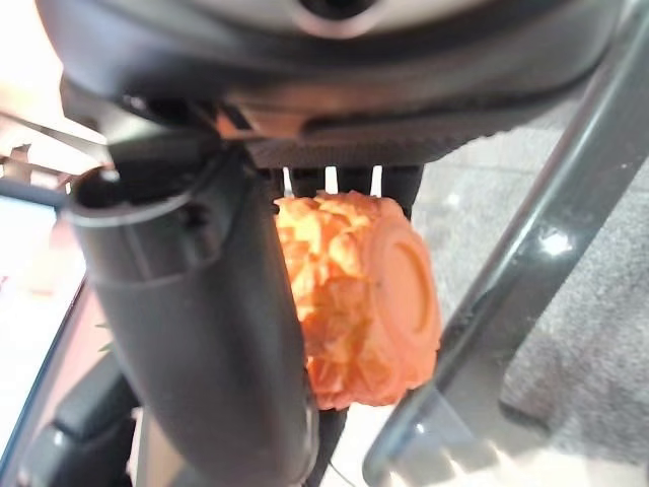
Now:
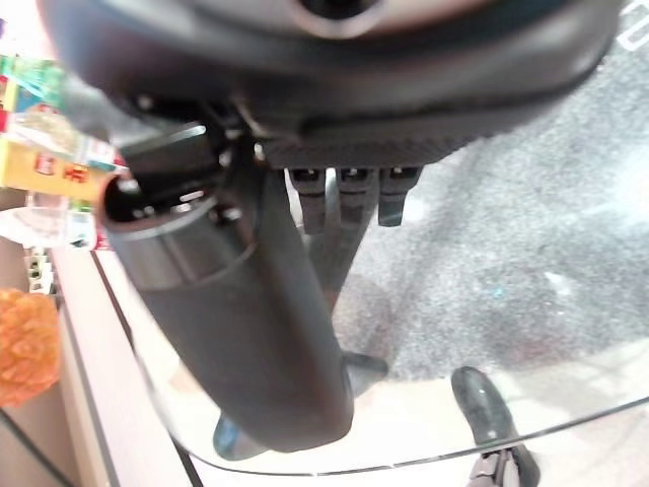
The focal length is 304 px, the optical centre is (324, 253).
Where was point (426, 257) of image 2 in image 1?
[621, 305]
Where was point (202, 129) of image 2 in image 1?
moved
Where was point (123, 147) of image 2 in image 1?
moved
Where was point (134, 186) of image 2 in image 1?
on the gripper
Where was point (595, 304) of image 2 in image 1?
out of view
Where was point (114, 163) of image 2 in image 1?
hidden
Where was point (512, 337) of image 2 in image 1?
out of view
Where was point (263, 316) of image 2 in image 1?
on the gripper
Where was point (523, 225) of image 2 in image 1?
out of view
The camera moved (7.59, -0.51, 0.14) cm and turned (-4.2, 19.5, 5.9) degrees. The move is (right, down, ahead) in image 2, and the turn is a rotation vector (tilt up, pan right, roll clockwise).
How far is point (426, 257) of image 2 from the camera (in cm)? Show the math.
Match in image 1: (621, 305)
Lens distortion: small
With the camera's turn undone = (621, 305) rotated by (4.2, -19.5, -5.9) degrees = (466, 254)
Parallax in x = 466 − 426 = 40 px
Pixels from centre = 466 − 324 = 142 px
Depth = (focal length × move right − pixels from centre × move ahead) ÷ parallax = (304 × 7.59 − 142 × 0.14) ÷ 40 = (2307.36 − 19.88) ÷ 40 = 2287.48 ÷ 40 = 57.2 cm
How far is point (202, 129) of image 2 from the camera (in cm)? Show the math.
Match in image 1: it moved, so can't triangulate
Depth by eye ≈ 4.9 cm
